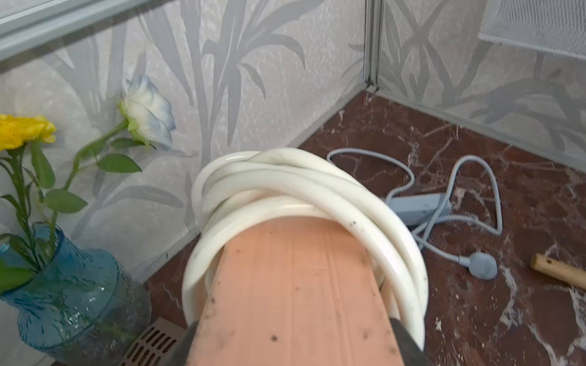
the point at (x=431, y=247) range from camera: 49.2 centimetres
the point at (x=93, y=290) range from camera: 41.3 centimetres
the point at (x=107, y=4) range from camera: 33.5 centimetres
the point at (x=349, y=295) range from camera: 9.1 centimetres
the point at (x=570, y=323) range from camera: 43.1 centimetres
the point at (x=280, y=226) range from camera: 11.8 centimetres
